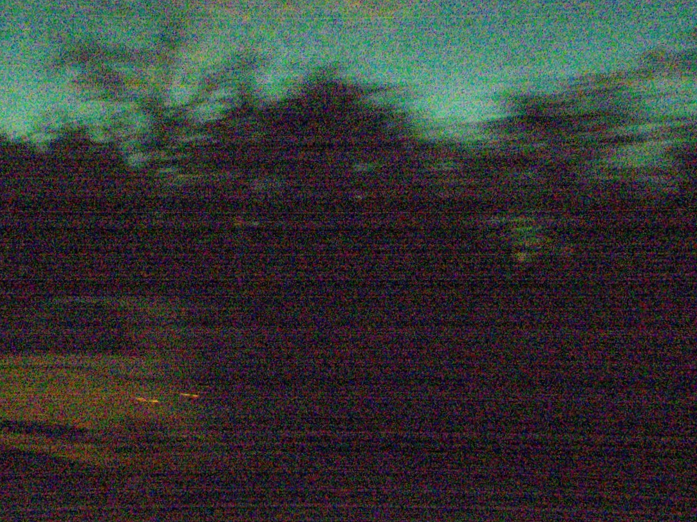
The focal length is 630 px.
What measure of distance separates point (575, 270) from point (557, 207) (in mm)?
868

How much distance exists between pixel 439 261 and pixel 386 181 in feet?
6.13

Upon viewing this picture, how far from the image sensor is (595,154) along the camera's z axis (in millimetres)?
7062

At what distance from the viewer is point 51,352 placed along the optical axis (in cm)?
547

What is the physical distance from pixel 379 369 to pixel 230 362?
5.72 meters

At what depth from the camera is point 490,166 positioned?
33.0 feet

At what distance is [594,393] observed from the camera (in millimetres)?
7962

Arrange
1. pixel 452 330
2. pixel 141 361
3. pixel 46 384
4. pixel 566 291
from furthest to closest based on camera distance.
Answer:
pixel 452 330, pixel 566 291, pixel 46 384, pixel 141 361

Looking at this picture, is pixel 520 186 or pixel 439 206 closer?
pixel 439 206

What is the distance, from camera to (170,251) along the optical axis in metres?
10.3

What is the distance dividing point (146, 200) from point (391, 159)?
137 inches

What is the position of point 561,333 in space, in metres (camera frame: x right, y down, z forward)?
(2.44, 0.82, 7.59)

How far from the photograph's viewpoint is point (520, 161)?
30.6ft

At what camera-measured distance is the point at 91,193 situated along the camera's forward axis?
9977mm

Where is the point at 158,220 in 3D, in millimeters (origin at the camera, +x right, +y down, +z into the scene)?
(-2742, -573, 8903)

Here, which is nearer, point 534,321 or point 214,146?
point 534,321

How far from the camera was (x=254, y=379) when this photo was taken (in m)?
5.00

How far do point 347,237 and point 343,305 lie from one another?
3.25ft

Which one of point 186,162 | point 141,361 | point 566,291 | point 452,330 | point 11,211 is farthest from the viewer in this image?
point 11,211

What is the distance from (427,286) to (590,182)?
7.07ft

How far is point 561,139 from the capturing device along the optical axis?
8419 millimetres

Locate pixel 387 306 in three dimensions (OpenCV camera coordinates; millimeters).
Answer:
(526, 625, 8954)

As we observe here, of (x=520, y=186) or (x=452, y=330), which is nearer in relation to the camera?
(x=452, y=330)
